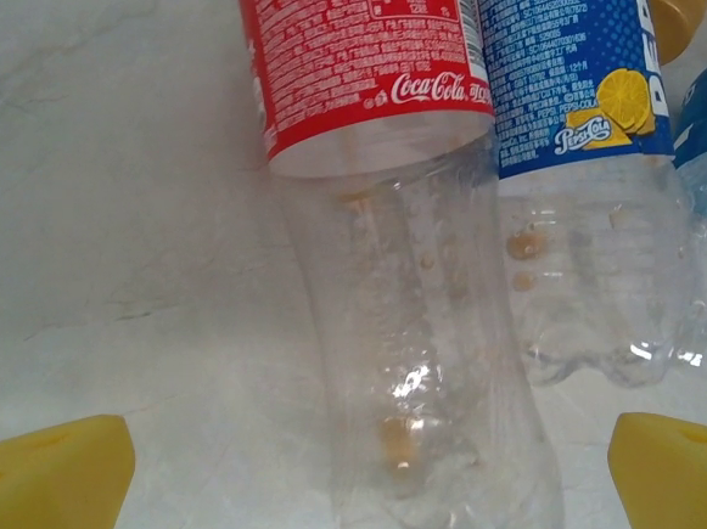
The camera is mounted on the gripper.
1. In the wrist camera image, which vertical direction is the blue-labelled bottle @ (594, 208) from the red label @ (355, 44)? Pick down or up.
(a) up
(b) down
b
2. are the fingers sitting to the right of the blue label @ (566, 32)?
(a) No
(b) Yes
a
3. Toward which side of the image, left or right, must the blue-labelled bottle move to be horizontally centred?
(a) right
(b) left
b
4. To bring the blue-labelled bottle to the red label @ (355, 44), should the robot move it toward the left or the right side of the image?
(a) right
(b) left
b
